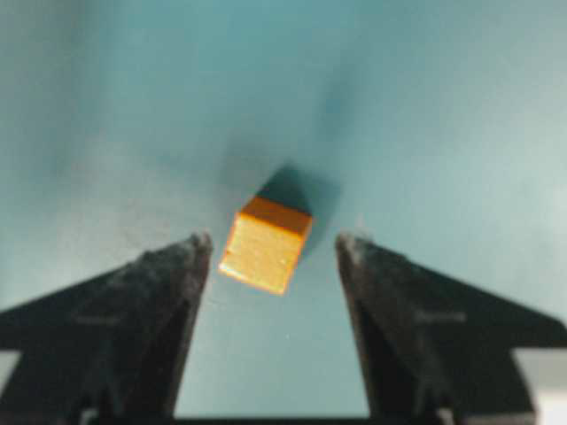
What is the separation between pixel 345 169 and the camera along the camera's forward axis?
0.732 feet

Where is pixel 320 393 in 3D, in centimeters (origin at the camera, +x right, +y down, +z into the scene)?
(1.8, 7.6, 25.4)

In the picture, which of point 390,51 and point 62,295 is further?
point 390,51

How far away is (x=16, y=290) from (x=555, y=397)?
0.249m

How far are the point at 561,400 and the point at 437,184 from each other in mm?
147

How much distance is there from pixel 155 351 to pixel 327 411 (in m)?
0.153

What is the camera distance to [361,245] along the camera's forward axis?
13.4 cm

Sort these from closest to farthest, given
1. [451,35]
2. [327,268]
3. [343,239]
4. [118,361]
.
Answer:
1. [118,361]
2. [343,239]
3. [451,35]
4. [327,268]

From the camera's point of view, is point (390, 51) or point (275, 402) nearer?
point (390, 51)

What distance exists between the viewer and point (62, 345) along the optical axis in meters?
0.080

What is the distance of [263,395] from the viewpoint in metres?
0.259

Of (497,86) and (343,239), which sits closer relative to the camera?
(343,239)

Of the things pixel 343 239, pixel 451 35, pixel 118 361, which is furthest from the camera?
pixel 451 35

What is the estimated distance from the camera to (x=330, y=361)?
0.248m

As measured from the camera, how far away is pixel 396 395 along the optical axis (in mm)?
116

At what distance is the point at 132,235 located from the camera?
249 millimetres

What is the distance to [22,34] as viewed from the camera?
0.228 meters

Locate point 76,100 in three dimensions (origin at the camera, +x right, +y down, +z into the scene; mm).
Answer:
(-82, -49, 233)

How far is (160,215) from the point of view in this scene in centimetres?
24.4

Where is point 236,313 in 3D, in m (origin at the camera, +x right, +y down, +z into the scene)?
(-0.019, 0.040, 0.249)

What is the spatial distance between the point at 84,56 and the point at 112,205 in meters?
0.062

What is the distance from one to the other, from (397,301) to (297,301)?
0.143 metres
